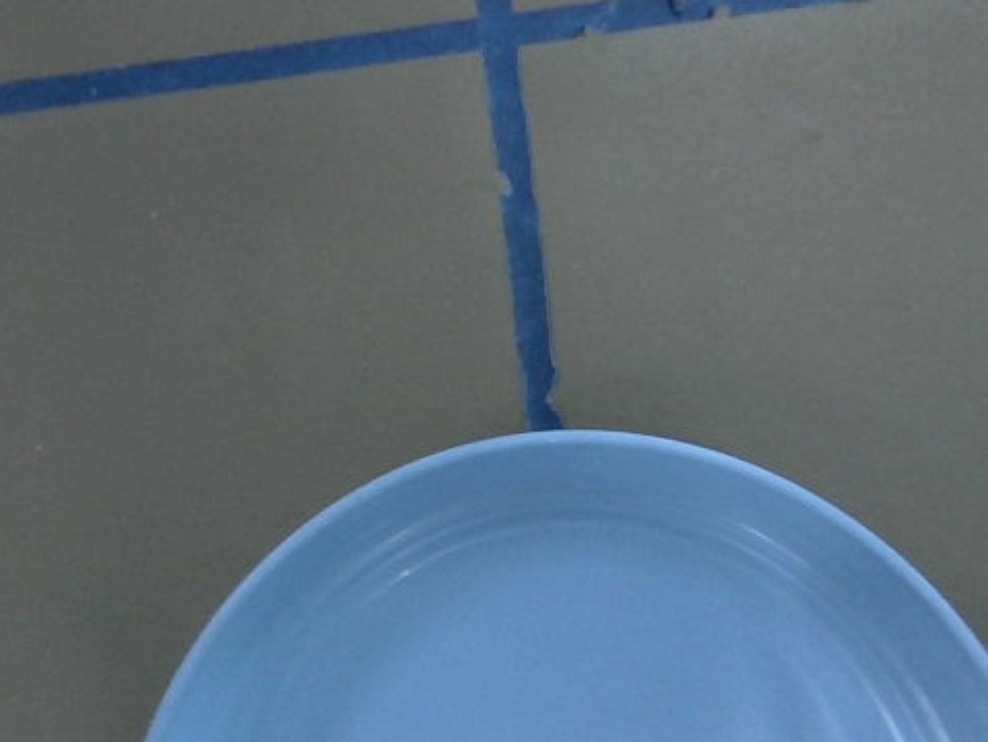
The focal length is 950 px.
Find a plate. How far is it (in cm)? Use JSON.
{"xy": [611, 646], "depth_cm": 22.9}
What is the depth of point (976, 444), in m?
0.23
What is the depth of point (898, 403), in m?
0.24
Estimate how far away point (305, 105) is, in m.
0.26
